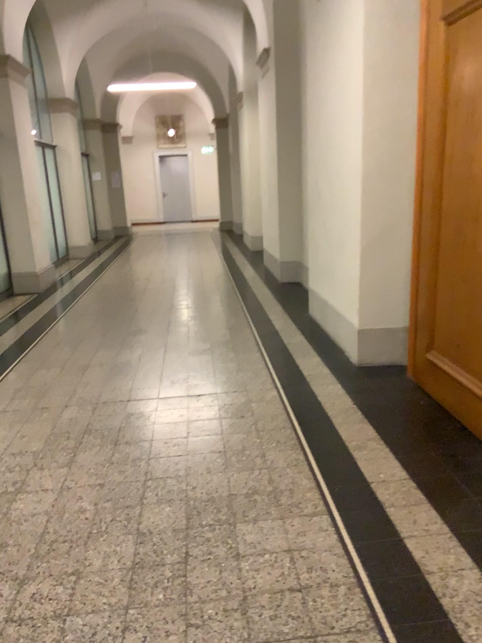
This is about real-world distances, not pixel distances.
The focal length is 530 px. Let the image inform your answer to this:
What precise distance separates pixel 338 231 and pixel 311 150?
868 mm

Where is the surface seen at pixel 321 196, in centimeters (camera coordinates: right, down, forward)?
(70, -102, 456)

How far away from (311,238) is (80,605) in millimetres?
3755

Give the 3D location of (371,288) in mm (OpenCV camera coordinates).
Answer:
(946, -184, 3809)

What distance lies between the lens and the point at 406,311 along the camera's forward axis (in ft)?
12.6

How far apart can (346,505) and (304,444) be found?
56cm

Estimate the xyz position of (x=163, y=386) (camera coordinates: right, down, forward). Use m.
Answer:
(-0.53, 0.50, 3.69)

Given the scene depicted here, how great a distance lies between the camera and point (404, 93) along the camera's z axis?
3391 mm

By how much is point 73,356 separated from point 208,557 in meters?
2.72

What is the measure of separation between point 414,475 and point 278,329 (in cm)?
244

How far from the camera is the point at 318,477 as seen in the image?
2506mm

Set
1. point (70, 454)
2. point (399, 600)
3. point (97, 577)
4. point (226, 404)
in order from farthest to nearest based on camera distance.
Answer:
1. point (226, 404)
2. point (70, 454)
3. point (97, 577)
4. point (399, 600)

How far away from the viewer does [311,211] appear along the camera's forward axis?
15.9 feet

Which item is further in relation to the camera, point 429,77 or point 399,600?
point 429,77

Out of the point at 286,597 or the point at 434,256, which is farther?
the point at 434,256

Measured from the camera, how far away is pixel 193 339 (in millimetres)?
4676

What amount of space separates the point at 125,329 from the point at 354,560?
3459 mm

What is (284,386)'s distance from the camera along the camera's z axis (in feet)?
11.9

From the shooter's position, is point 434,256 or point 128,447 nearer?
point 128,447

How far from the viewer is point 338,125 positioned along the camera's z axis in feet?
13.3

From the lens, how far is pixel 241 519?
2232 mm

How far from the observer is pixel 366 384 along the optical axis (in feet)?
11.9

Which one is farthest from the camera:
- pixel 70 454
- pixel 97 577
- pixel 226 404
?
pixel 226 404
